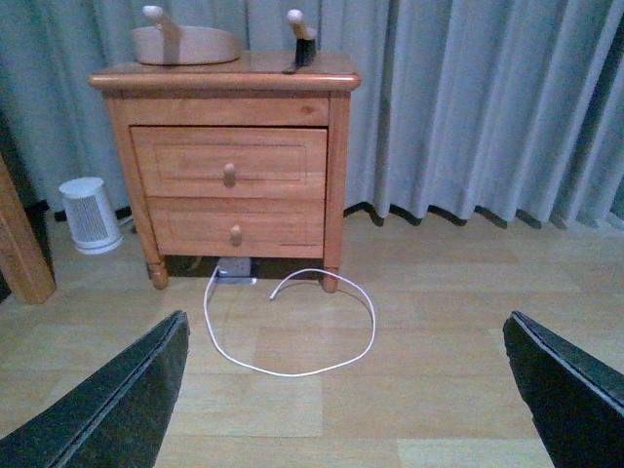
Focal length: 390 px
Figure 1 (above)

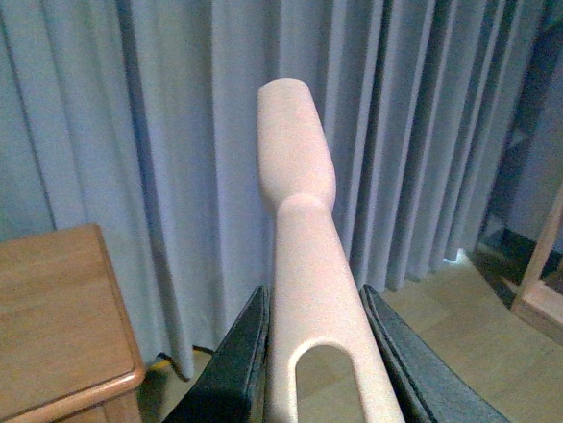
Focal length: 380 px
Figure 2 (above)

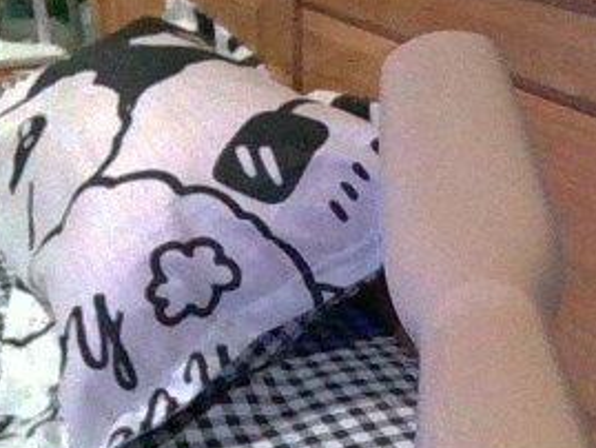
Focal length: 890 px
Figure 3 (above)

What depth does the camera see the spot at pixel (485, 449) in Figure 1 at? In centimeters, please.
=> 61.5 cm.
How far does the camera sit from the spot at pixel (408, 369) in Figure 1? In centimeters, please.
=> 75.4 cm.
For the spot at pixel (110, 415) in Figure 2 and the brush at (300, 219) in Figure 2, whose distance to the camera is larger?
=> The spot at pixel (110, 415) in Figure 2.
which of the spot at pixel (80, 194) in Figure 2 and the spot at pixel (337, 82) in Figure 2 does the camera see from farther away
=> The spot at pixel (337, 82) in Figure 2.
